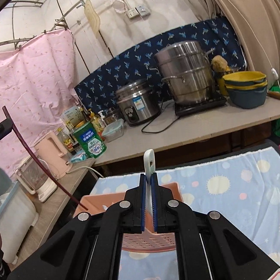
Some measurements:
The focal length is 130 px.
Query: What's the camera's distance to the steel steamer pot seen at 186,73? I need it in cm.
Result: Roughly 53.5 cm from the viewpoint.
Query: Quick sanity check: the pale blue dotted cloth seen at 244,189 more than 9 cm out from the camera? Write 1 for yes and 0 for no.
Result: 1
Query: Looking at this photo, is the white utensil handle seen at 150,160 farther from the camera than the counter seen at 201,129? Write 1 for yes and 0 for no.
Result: 0
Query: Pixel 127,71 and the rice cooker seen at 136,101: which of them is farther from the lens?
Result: Pixel 127,71 is the more distant one.
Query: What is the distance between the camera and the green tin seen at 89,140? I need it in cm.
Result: The depth is 67.7 cm.
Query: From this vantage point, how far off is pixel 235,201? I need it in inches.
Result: About 8.5 in from the camera.
